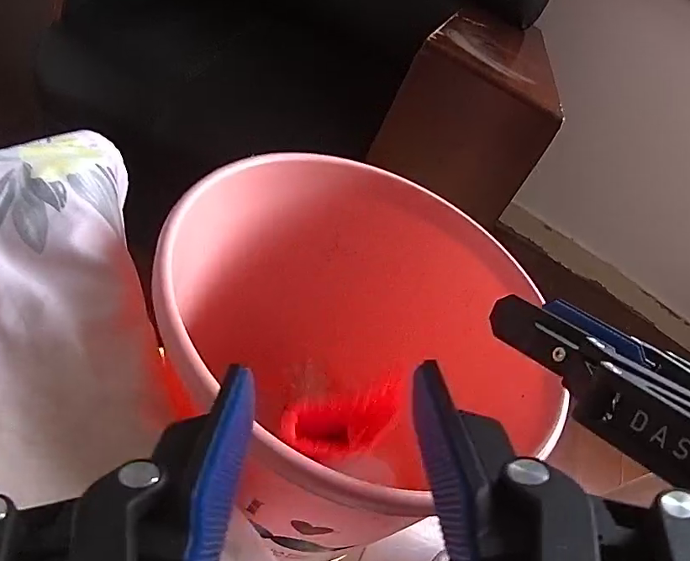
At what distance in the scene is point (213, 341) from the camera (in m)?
0.346

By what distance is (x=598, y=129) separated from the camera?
1158 millimetres

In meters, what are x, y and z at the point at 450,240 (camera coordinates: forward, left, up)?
(0.340, -0.071, 0.026)

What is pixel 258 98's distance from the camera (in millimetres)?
700

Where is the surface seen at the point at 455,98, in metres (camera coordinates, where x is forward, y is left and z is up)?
(0.537, -0.123, 0.198)

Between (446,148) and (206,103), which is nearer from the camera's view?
(446,148)

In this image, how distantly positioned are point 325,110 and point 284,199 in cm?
47.8

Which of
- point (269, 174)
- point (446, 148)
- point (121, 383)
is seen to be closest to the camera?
point (121, 383)

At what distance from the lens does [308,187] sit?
322 millimetres

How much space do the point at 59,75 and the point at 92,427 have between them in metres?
0.669

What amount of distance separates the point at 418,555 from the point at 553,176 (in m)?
1.010

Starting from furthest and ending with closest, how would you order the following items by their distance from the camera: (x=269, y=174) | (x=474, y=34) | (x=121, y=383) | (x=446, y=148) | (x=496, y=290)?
(x=474, y=34), (x=446, y=148), (x=496, y=290), (x=269, y=174), (x=121, y=383)

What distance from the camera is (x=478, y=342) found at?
330 millimetres

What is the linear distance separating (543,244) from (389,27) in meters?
0.784

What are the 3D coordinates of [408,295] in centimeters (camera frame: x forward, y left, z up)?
(36.5, -4.4, -1.1)

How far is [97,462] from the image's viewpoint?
6.93 inches

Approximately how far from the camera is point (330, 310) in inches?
15.34

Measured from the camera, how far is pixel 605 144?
1173mm

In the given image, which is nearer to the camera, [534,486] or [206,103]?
[534,486]

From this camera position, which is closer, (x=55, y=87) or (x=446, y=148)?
(x=446, y=148)

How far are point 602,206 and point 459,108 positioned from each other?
0.931 meters

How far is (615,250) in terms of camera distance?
1.336 meters

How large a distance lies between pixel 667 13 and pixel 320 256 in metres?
1.118
